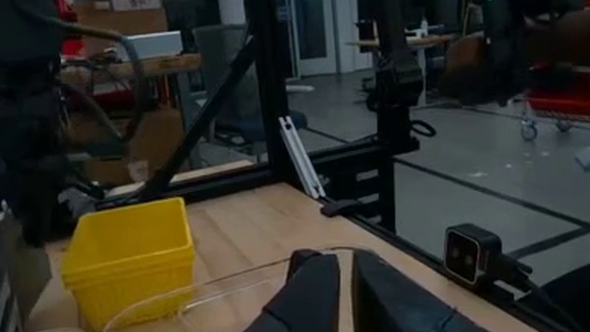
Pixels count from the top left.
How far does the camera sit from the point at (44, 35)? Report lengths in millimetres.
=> About 411 millimetres from the camera.
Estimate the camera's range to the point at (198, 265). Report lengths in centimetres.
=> Estimated at 57.2 centimetres.
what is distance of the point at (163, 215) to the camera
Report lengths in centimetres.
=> I'd estimate 57.1 centimetres.
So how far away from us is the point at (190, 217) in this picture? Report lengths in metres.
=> Approximately 0.732 metres.
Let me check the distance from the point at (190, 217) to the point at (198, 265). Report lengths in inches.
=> roughly 6.7 inches
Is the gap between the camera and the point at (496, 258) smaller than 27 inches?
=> yes
